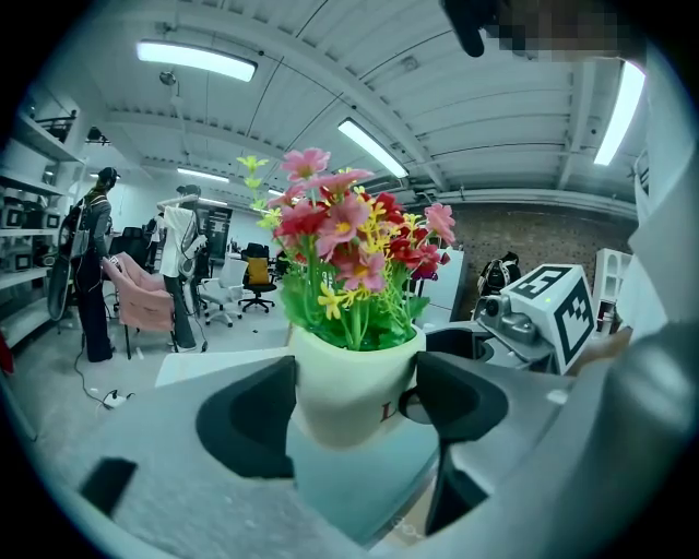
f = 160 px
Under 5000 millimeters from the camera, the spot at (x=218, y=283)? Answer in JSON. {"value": true}
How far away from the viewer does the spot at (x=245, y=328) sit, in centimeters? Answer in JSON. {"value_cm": 194.9}
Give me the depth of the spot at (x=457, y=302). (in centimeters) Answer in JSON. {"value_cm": 235.6}
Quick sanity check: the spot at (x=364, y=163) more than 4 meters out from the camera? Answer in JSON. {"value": false}
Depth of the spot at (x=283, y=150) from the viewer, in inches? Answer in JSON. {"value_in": 98.0}
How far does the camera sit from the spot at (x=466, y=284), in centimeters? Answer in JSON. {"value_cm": 255.9}
